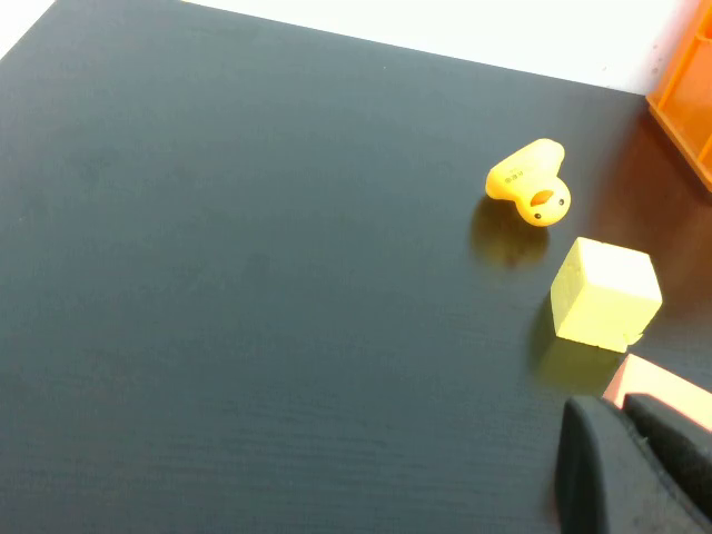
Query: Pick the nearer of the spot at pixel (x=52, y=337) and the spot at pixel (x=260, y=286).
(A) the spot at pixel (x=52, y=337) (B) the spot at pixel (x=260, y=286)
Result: A
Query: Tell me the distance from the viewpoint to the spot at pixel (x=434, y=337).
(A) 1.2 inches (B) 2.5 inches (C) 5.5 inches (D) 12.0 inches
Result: D
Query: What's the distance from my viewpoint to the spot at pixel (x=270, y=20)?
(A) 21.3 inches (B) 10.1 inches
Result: A
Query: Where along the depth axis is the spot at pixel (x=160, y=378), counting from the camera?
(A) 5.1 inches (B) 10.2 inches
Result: B
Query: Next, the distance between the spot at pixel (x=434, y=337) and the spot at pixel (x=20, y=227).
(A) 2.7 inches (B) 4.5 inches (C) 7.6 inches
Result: C
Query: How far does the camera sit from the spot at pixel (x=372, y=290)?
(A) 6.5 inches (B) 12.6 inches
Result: B
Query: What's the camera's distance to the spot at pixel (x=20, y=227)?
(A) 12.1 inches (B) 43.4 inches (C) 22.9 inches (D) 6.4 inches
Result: A
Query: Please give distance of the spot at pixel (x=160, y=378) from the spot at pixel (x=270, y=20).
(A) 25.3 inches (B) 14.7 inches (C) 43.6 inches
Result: B
